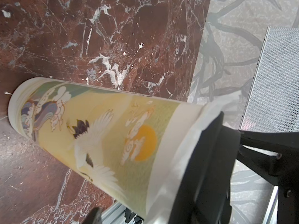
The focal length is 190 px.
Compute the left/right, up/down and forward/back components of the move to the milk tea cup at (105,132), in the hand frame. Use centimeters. The move is 2.3 centimeters left, 2.9 centimeters up and 2.8 centimeters forward.
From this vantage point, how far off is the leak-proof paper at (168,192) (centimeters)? Around 8.4 centimeters.
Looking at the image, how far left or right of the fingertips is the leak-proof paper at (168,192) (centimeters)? Close to 1.0 centimeters right.
